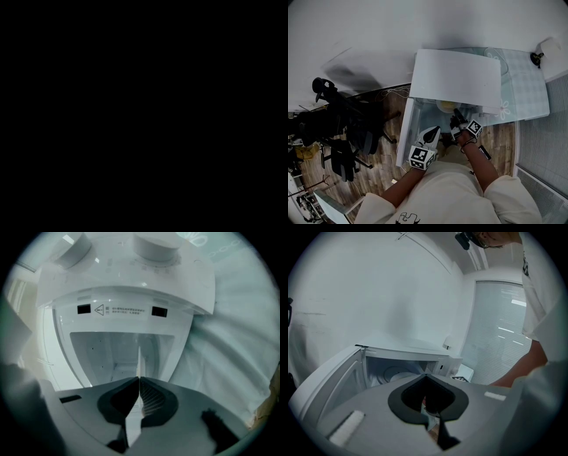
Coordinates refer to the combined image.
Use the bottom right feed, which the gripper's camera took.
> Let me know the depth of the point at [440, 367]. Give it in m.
0.31
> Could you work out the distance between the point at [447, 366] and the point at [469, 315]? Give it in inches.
40
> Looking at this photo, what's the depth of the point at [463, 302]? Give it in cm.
98
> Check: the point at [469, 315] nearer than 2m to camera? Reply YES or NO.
YES
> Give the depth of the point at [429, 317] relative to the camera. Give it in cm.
74
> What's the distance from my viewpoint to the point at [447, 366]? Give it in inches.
12
